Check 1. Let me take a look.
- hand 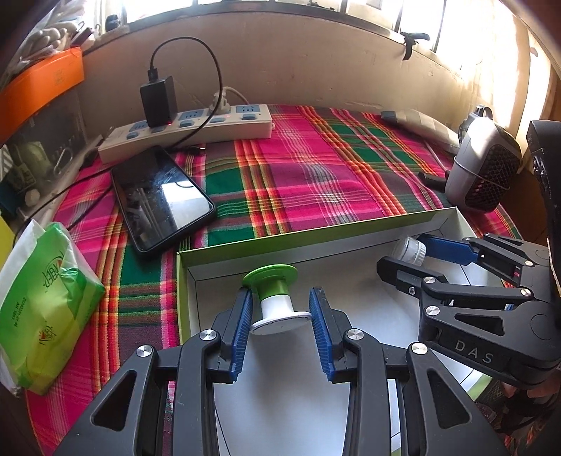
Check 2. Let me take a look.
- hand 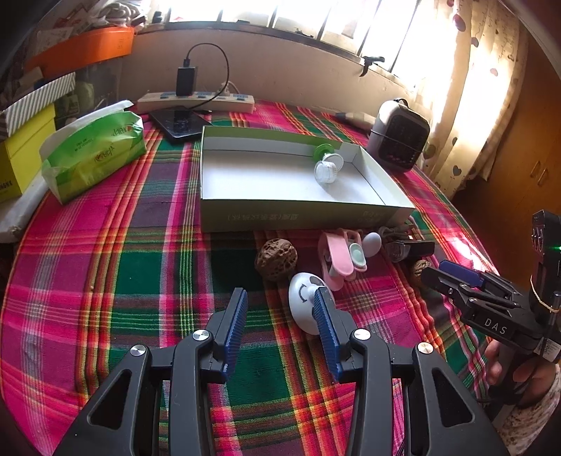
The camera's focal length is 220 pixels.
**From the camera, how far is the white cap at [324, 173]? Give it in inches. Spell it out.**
ten inches

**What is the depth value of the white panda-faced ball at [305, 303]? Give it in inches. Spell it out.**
five inches

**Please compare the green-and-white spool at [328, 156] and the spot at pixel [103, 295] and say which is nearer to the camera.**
the spot at pixel [103, 295]

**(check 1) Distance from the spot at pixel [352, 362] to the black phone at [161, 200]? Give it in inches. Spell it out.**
seven inches

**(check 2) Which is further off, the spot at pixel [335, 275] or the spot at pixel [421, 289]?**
the spot at pixel [421, 289]

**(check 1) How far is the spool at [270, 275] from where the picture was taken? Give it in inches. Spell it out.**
five inches

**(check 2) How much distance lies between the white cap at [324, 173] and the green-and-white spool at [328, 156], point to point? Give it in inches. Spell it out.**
one inch

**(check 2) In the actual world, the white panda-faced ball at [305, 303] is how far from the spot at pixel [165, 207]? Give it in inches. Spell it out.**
six inches

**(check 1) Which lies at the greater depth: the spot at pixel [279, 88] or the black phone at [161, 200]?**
the spot at pixel [279, 88]

